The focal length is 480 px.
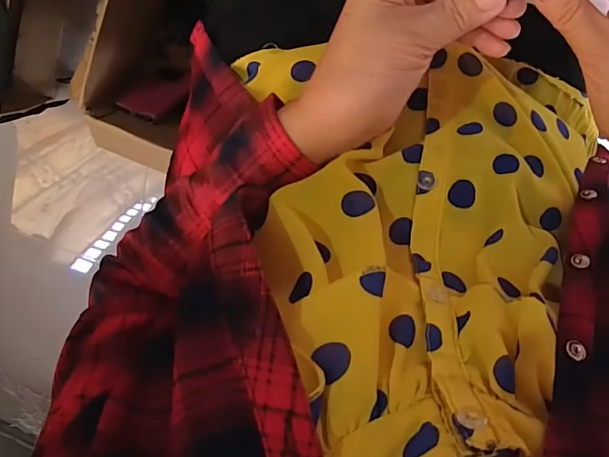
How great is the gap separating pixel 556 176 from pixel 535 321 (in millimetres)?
153

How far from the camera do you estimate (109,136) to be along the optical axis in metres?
0.679

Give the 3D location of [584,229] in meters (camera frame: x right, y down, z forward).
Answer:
(0.187, 0.004, 0.285)

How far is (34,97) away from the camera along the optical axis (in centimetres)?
83.3

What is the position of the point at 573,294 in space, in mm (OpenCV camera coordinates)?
(151, 41, 242)

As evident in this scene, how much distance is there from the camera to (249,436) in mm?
161

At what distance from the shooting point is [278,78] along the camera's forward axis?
0.350 m

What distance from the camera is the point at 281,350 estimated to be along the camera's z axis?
183mm

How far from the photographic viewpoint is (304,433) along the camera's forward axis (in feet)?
0.551

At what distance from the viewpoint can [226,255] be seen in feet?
0.741

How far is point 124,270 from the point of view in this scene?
31.3 cm

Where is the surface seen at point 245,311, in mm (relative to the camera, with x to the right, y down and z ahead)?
(-25, 35, 202)

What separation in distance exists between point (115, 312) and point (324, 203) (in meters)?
0.146

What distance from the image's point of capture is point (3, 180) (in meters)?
1.524

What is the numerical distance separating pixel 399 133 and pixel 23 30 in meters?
0.847

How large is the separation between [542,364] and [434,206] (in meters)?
0.121
